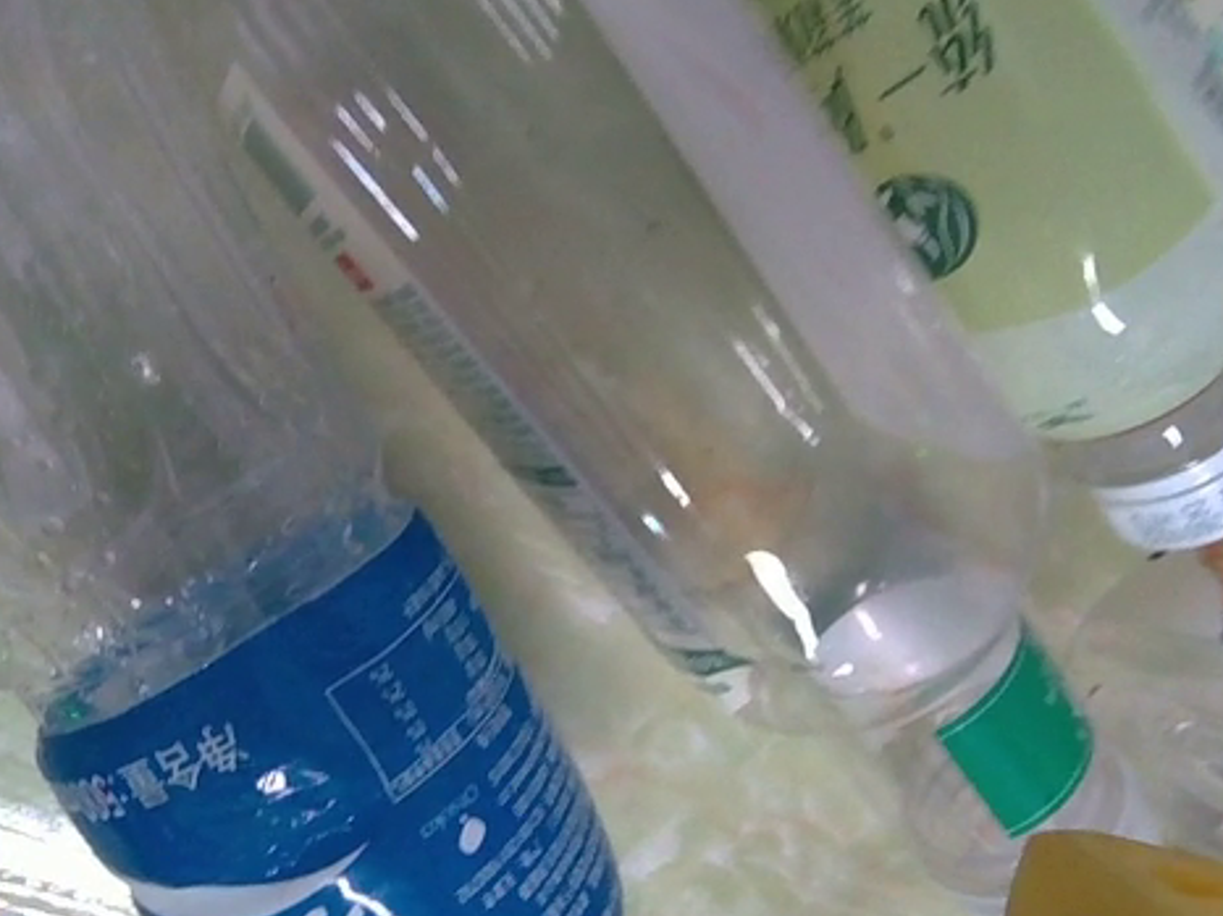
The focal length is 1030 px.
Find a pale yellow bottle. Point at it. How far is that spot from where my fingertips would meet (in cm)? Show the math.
Where the fingertips would meet: pixel (497, 820), depth ≈ 9.5 cm
Pale yellow bottle: pixel (1019, 80), depth ≈ 14.1 cm
Ahead = object depth - fingertip depth = 14.1 - 9.5 = 4.6 cm
Right of the fingertips ≈ 7.3 cm
Down from the fingertips ≈ -8.7 cm
Straight-line distance = √(ahead² + right² + down²) = √(4.6² + 7.3² + (-8.7)²) = 12.3 cm
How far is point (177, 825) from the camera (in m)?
0.121
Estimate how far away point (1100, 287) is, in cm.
14.9
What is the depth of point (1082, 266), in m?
0.148
